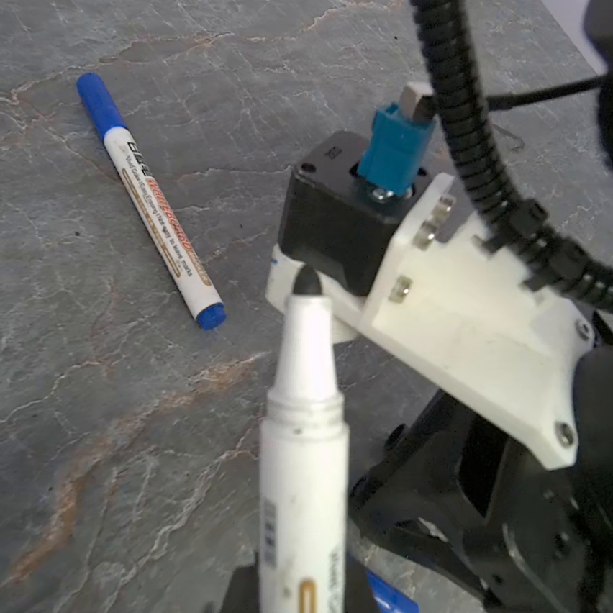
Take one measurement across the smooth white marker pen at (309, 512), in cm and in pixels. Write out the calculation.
Physical span ≈ 1.2 cm
Endpoints: (260, 511), (345, 513)
Apparent span = √((345 - 260)² + (513 - 511)²) = 85 px
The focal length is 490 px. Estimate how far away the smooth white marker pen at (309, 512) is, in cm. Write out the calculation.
Distance from the camera = focal length × physical span / apparent span = 490 × 1.2 / 85 = 6.9 cm
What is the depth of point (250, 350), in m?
0.224
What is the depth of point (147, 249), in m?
0.227
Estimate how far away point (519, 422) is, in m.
0.117
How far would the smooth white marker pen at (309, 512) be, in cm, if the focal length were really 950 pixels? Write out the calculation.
Distance from the camera = focal length × physical span / apparent span = 950 × 1.2 / 85 = 13.4 cm
